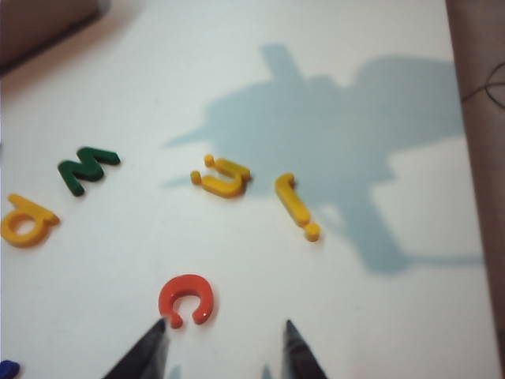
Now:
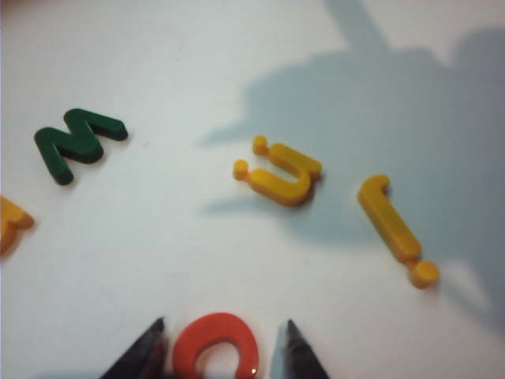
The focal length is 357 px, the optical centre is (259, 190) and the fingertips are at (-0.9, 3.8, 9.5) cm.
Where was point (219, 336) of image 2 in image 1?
[186, 288]
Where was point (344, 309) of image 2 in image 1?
[261, 259]
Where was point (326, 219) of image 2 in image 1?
[253, 204]
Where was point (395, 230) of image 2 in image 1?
[294, 206]
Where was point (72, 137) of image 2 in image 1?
[82, 165]
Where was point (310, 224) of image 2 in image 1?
[242, 209]
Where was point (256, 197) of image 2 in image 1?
[206, 195]
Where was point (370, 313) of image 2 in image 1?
[278, 260]
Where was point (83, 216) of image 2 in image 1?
[91, 215]
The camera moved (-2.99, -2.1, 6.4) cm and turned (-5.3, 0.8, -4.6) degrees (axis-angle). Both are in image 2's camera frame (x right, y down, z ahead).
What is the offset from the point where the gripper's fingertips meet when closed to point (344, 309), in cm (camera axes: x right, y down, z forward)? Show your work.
In image 1: (261, 259)
Lens distortion: small
Corrected for the turn = (261, 259) rotated by (5.3, -0.8, 4.6) degrees = (252, 225)
Parallax in x = 252 - 344 = -92 px
Pixels from centre = 252 - 259 = -7 px
Depth = (focal length * move right - pixels from centre * move ahead) / parallax = (357 * (-2.99) - (-7) * 6.4) / (-92) = (-1067.43 - (-44.8)) / (-92) = -1022.63 / (-92) = 11.1 cm
Right of the camera = (x - centre x) * depth / focal length = (344 - 259) * 11.1 / 357 = 2.6 cm
Down from the camera = (y - centre y) * depth / focal length = (309 - 190) * 11.1 / 357 = 3.7 cm
Offset = (right, down, depth) - fingertips = (2.6, 3.7, 11.1) - (-0.9, 3.8, 9.5) = (3.5, -0.1, 1.6) cm
If I closed now, would that point be between the fingertips? no
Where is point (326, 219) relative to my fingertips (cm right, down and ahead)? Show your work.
In image 1: (253, 204)
Lens distortion: small
Corrected for the turn = (253, 204) rotated by (5.3, -0.8, 4.6) degrees = (248, 170)
Parallax in x = 248 - 326 = -78 px
Pixels from centre = 248 - 259 = -11 px
Depth = (focal length * move right - pixels from centre * move ahead) / parallax = (357 * (-2.99) - (-11) * 6.4) / (-78) = (-1067.43 - (-70.4)) / (-78) = -997.03 / (-78) = 12.8 cm
Right of the camera = (x - centre x) * depth / focal length = (326 - 259) * 12.8 / 357 = 2.4 cm
Down from the camera = (y - centre y) * depth / focal length = (219 - 190) * 12.8 / 357 = 1.0 cm
Offset = (right, down, depth) - fingertips = (2.4, 1.0, 12.8) - (-0.9, 3.8, 9.5) = (3.3, -2.8, 3.3) cm
If I closed now, would that point be between the fingertips? no
